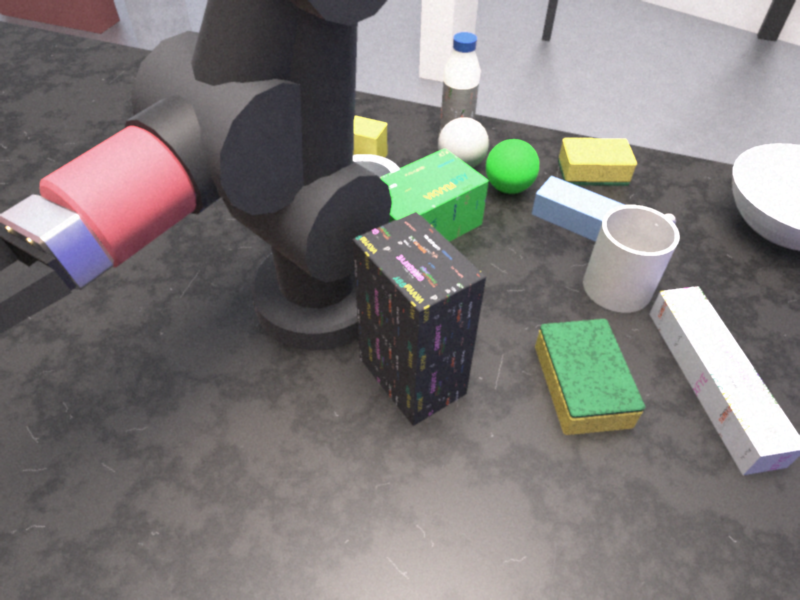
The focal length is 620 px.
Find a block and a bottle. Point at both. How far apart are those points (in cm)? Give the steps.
Block: at (572, 207), depth ≈ 73.3 cm
Bottle: at (460, 80), depth ≈ 80.2 cm
Difference across the image ≈ 21.6 cm
Depth difference = 80.2 − 73.3 = 6.9 cm
Distance = √(difference across the image² + depth difference²) = √(21.6² + 6.9²) = 22.7 cm
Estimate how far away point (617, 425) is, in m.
0.566
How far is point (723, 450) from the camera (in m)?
0.562
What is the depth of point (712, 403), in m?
0.576
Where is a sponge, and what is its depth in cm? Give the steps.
Pixel: (596, 162)
Opposite edges: (558, 161), (636, 163)
Size in pixels = √((636 − 558)² + (163 − 161)²) = 78 px
Actual size ≈ 9.7 cm
Distance = focal length × actual size ÷ size in pixels = 620 × 9.7 ÷ 78 = 77.1 cm
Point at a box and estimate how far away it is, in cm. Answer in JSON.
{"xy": [416, 314], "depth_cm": 45.7}
